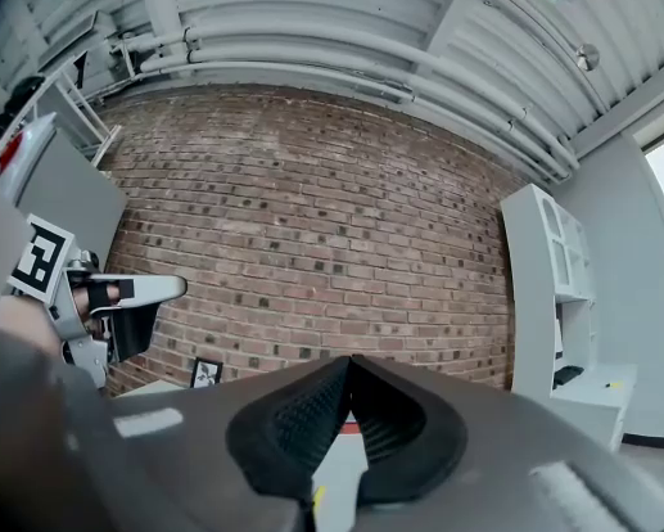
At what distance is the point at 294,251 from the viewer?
31.39 inches

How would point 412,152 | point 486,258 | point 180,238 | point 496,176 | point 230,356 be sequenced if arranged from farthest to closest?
point 496,176
point 412,152
point 486,258
point 180,238
point 230,356

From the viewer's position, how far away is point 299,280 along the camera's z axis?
0.78m

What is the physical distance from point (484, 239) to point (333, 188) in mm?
946

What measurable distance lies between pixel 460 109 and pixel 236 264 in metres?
1.70

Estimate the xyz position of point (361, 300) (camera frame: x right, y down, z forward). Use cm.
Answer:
(12.1, 14.2, 79.0)

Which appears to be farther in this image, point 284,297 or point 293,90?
point 293,90

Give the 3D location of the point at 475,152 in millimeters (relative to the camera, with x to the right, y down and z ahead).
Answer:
(1125, -907, 1153)

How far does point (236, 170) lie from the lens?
0.84m

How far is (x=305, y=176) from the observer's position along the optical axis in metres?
0.88

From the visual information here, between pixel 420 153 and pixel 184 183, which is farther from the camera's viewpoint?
pixel 420 153

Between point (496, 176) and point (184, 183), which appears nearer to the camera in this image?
point (184, 183)

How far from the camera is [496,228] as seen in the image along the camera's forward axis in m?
1.00

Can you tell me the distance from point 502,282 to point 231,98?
2068mm

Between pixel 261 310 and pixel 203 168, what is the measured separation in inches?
29.42

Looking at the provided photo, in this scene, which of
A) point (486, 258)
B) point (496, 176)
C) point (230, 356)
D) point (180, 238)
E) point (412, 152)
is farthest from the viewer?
point (496, 176)

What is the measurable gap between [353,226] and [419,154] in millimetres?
698

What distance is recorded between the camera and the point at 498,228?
1005 millimetres

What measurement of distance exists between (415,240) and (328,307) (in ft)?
1.72

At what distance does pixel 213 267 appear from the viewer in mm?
739

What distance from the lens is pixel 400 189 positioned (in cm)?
93.7

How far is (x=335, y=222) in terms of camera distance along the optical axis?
2.777ft

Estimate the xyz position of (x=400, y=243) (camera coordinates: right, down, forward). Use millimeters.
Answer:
(319, -105, 869)
